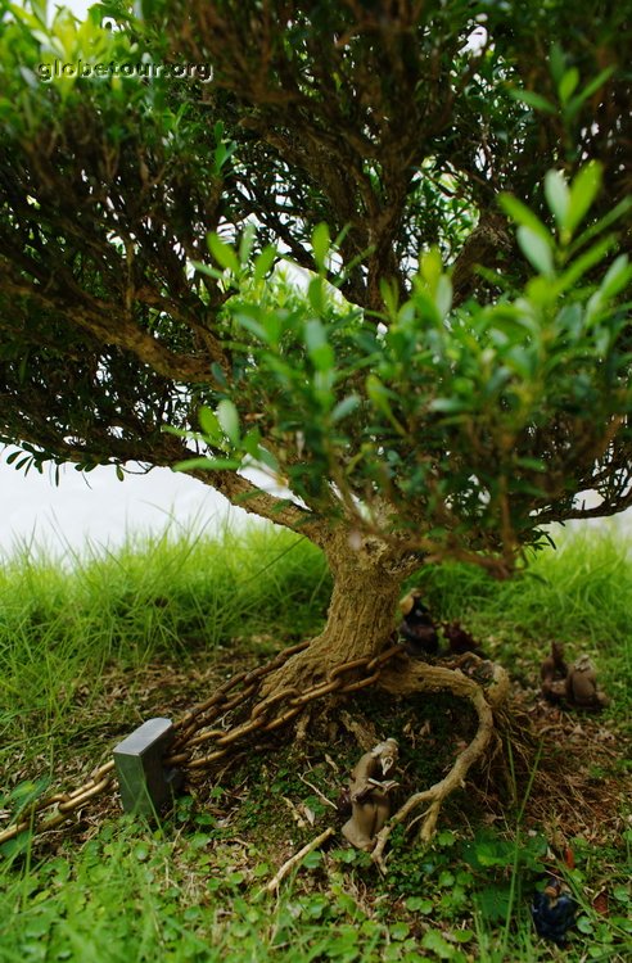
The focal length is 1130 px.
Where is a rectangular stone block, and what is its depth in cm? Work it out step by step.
Pixel: (147, 768)
Opposite edges: (144, 814), (149, 719)
Size in pixels = √((149 − 144)² + (814 − 719)²) = 95 px
Physical size ≈ 4.5 cm
Distance = focal length × physical size / size in pixels = 1130 × 4.5 / 95 = 53.5 cm
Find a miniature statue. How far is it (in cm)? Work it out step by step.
Pixel: (370, 795)
Opposite edges: (357, 848), (387, 740)
Size in pixels = √((387 − 357)² + (848 − 740)²) = 112 px
Physical size ≈ 5.1 cm
Distance = focal length × physical size / size in pixels = 1130 × 5.1 / 112 = 51.5 cm
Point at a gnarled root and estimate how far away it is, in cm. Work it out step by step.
Pixel: (470, 754)
Opposite edges: (383, 867), (473, 656)
Size in pixels = √((473 − 383)² + (867 − 656)²) = 229 px
Physical size ≈ 11.9 cm
Distance = focal length × physical size / size in pixels = 1130 × 11.9 / 229 = 58.7 cm
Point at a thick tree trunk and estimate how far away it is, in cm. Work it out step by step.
Pixel: (350, 613)
Opposite edges: (299, 690), (388, 548)
Size in pixels = √((388 − 299)² + (690 − 548)²) = 168 px
Physical size ≈ 8.6 cm
Distance = focal length × physical size / size in pixels = 1130 × 8.6 / 168 = 57.8 cm
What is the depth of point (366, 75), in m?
0.416
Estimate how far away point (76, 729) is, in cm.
62.6
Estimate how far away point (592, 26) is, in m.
0.395
